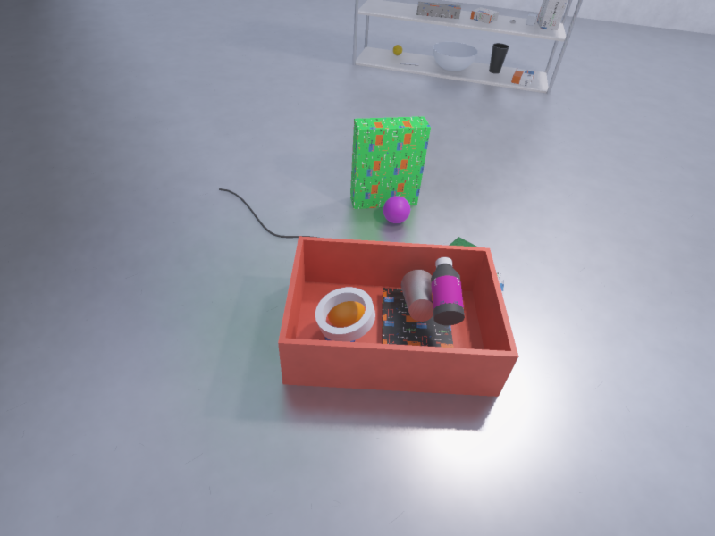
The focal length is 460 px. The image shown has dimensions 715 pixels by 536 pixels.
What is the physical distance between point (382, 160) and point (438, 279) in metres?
0.404

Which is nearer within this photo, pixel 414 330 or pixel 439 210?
pixel 414 330

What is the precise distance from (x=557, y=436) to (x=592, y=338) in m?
0.249

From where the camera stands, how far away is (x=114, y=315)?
2.907 ft

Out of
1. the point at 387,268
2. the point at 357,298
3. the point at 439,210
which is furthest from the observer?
the point at 439,210

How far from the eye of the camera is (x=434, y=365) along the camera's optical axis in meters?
0.744

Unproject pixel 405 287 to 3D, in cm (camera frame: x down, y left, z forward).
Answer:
(3.7, -9.2, 87.6)

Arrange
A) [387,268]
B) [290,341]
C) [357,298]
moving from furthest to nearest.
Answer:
1. [387,268]
2. [357,298]
3. [290,341]

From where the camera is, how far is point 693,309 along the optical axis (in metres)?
0.981

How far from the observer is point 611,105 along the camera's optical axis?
1.732 meters

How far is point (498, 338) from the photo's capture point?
0.794 meters

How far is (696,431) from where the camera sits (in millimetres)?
774

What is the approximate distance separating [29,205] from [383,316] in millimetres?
915

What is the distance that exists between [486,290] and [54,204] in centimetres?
104.4

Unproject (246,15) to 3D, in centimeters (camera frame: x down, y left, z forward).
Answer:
(-126.9, 55.9, 229.3)

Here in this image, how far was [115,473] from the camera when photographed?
26.57 inches

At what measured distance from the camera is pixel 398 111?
1.601 meters

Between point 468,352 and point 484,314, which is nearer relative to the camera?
point 468,352

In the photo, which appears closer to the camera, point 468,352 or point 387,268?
point 468,352

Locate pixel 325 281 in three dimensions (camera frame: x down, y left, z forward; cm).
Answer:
(3.0, 6.8, 97.4)

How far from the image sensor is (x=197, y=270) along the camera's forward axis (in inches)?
38.86

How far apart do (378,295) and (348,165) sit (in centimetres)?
51.5

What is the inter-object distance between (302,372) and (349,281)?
0.261m
